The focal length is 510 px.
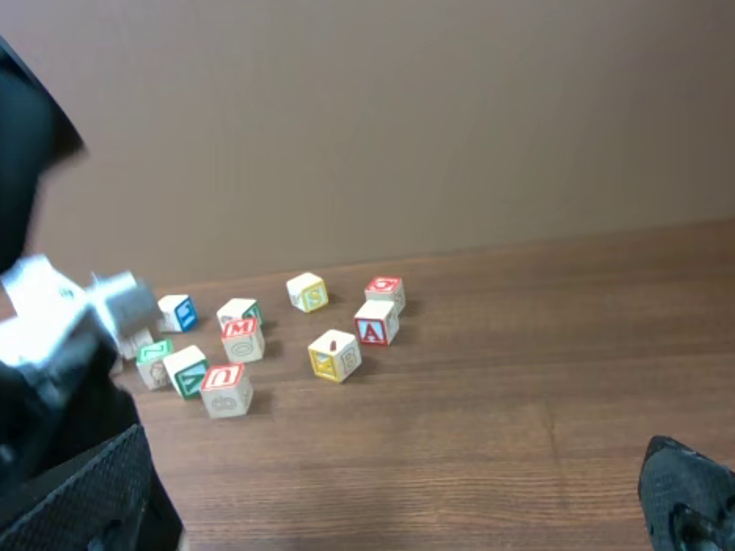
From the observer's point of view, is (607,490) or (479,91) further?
(479,91)

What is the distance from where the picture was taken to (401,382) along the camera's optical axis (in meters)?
0.412

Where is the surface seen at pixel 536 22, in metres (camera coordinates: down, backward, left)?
(-0.257, -0.504, -0.172)

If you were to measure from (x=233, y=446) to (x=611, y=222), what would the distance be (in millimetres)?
479

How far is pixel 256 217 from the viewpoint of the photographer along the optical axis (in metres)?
0.632

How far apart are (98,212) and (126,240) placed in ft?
0.153

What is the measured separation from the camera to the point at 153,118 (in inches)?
23.20

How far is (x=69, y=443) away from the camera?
0.174 meters

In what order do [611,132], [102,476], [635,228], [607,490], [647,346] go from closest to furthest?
[102,476]
[607,490]
[647,346]
[611,132]
[635,228]

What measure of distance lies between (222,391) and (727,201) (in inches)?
22.84

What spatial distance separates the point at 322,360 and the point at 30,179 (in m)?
0.291

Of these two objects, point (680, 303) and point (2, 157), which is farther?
point (680, 303)

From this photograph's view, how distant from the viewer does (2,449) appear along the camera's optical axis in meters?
0.168

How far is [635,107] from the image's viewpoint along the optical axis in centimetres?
52.9

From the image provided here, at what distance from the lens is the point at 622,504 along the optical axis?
27.6cm

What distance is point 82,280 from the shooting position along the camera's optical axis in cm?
69.7

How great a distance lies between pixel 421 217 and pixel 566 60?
22.9 cm

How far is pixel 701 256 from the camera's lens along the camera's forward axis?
504 mm

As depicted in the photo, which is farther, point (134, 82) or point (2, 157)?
point (134, 82)

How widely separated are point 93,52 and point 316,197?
11.13 inches

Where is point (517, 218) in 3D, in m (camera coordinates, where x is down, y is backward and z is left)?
(-0.067, -0.599, -0.180)

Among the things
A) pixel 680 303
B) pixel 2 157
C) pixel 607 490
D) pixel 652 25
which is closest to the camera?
pixel 2 157

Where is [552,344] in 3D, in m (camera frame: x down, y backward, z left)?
(0.058, -0.418, -0.155)
